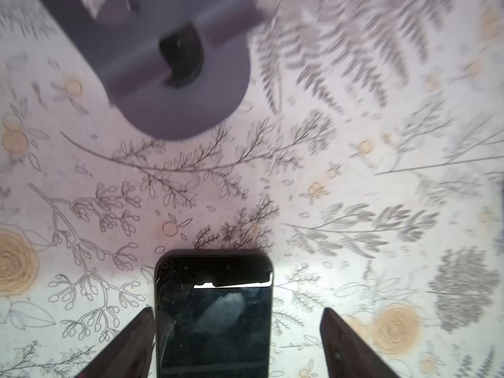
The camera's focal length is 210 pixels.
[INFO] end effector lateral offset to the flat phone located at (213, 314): 0.6 inches left
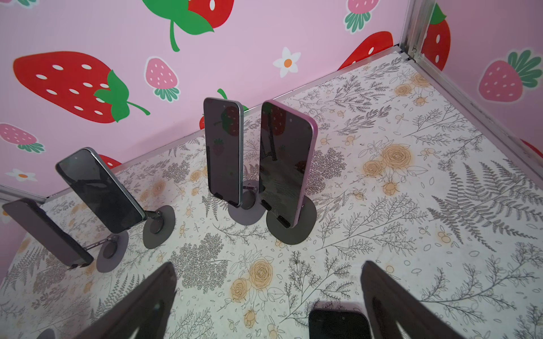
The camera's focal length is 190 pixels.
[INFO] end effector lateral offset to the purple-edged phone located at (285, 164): 0.9 inches right
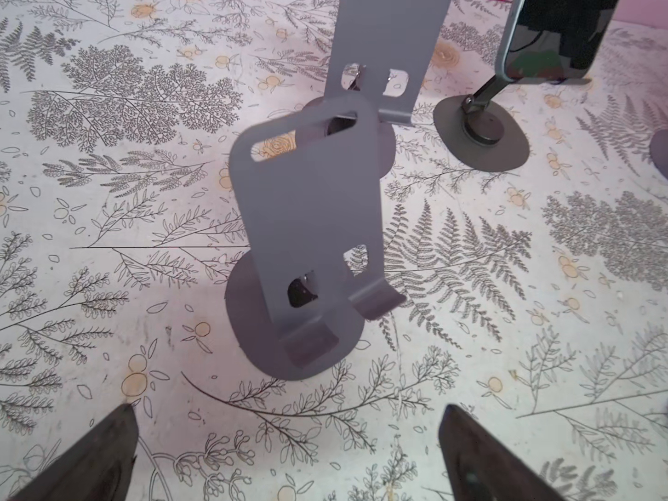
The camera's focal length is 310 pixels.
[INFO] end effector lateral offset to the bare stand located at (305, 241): 0.3 inches right
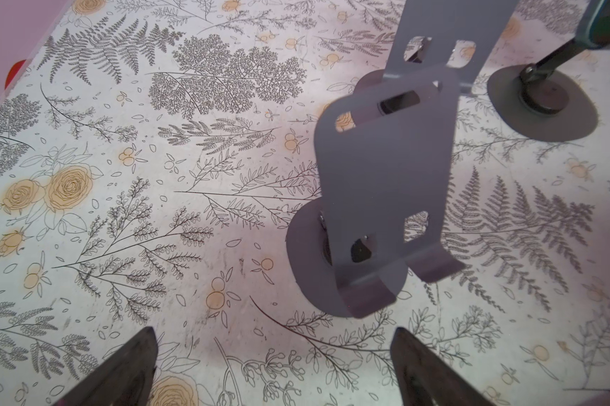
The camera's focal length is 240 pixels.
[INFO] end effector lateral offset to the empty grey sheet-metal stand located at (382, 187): 1.7 inches right
